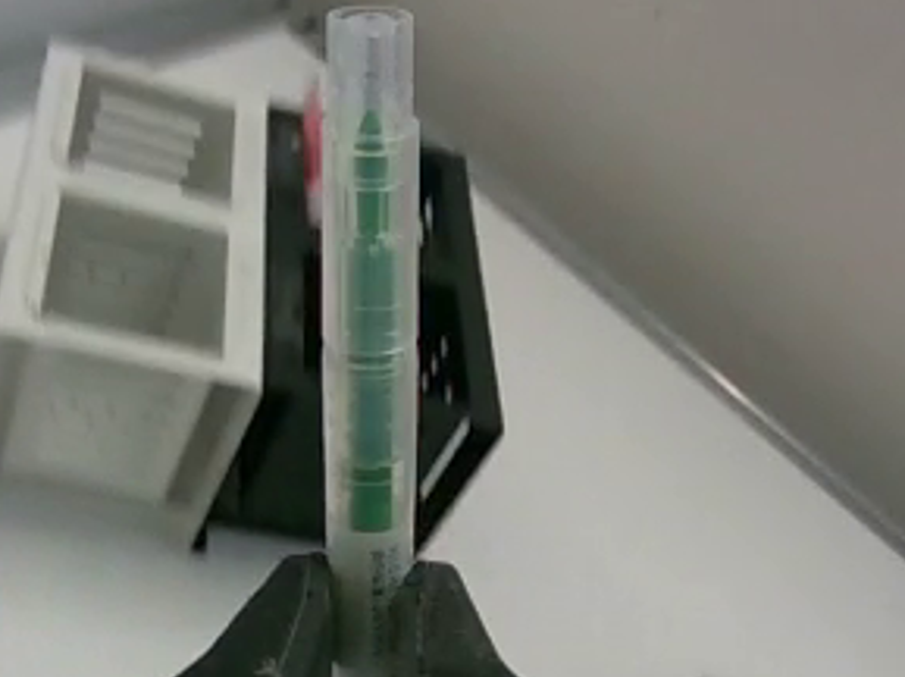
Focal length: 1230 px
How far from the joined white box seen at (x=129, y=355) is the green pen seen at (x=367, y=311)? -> Approximately 36.9 cm
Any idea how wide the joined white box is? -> Approximately 10.4 cm
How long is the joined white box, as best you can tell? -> Approximately 20.0 cm
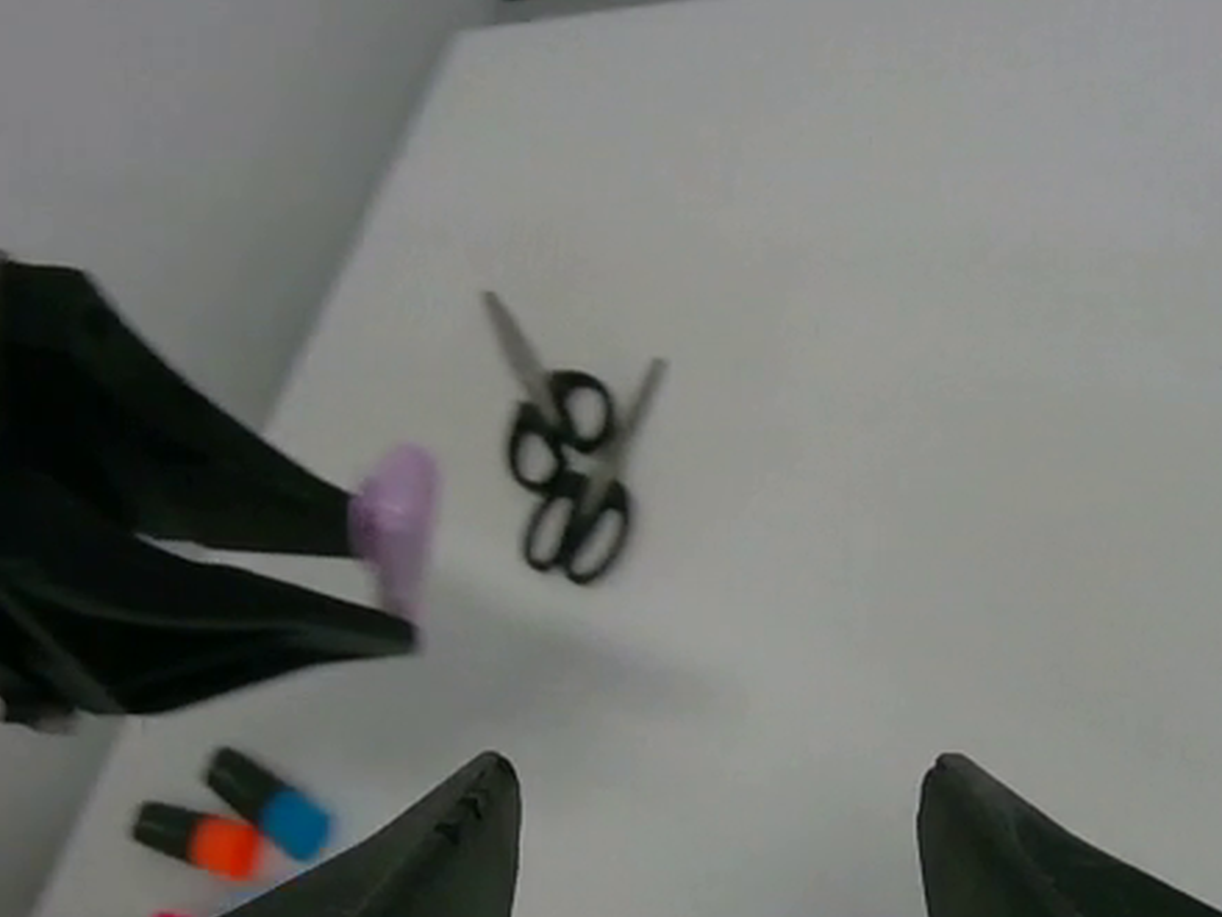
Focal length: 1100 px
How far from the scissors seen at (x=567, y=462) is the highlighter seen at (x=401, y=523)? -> Approximately 28.5 cm
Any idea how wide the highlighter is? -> Approximately 1.9 cm
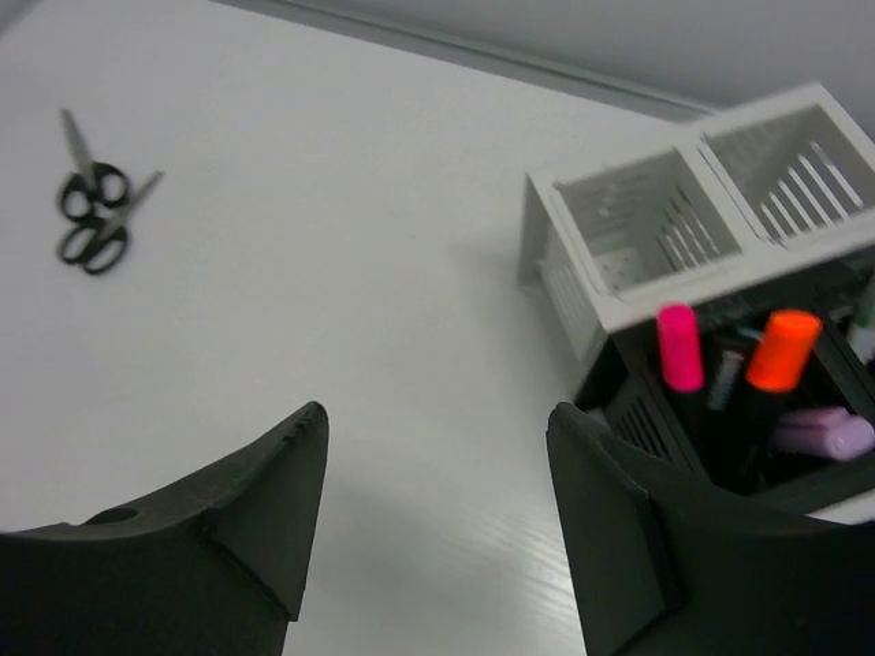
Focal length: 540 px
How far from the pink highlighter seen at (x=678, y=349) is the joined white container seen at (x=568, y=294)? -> Approximately 11.5 cm
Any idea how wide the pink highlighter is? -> Approximately 1.8 cm
